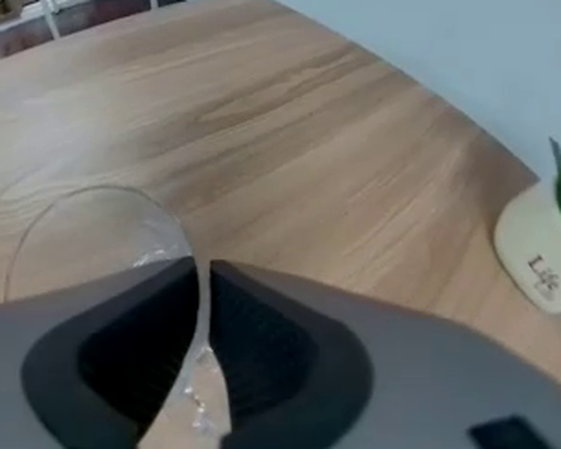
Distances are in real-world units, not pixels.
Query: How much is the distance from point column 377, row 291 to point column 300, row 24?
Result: Around 440 mm.
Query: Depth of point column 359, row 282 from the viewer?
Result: Around 245 mm.
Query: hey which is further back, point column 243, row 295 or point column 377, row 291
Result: I'd go with point column 377, row 291.
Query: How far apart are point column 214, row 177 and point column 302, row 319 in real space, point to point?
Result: About 202 mm apart.
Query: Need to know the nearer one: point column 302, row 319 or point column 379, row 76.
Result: Should be point column 302, row 319.
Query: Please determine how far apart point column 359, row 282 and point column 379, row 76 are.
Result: About 300 mm, straight-line.
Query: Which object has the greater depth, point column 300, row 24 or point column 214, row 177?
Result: point column 300, row 24
